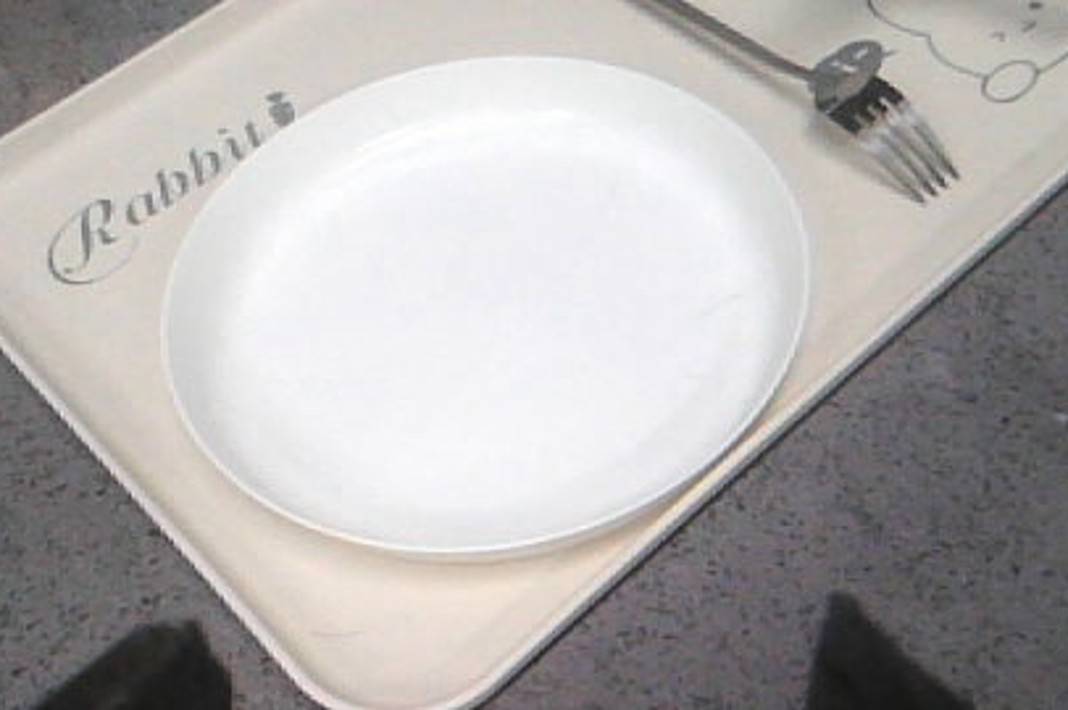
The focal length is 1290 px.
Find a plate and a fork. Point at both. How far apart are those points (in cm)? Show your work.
Plate: at (485, 306), depth ~ 38.0 cm
Fork: at (858, 101), depth ~ 39.4 cm
Difference across the image ~ 13.0 cm
Depth difference = 39.4 - 38.0 = 1.4 cm
Distance = sqrt(difference across the image**2 + depth difference**2) = sqrt(13.0**2 + 1.4**2) = 13.1 cm
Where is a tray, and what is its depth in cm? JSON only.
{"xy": [1032, 48], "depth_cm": 41.9}
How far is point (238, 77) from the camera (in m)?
0.46
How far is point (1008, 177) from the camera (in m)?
0.39
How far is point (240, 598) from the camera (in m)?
0.33
